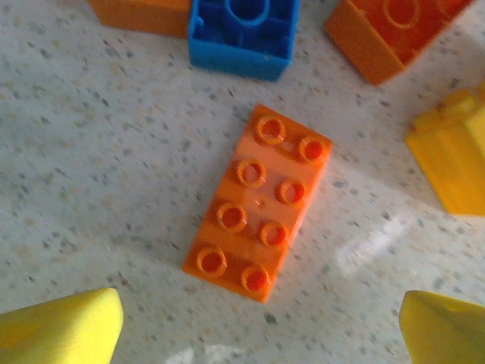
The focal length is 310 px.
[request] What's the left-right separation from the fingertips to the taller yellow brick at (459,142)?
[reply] Right by 0.067 metres.
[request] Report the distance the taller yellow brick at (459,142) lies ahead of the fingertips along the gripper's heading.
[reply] 0.035 metres.
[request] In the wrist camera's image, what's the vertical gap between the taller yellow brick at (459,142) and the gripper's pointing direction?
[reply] Up by 0.040 metres.
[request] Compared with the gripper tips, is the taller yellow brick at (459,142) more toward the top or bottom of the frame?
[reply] Top.
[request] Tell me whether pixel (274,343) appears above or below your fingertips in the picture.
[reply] Below.
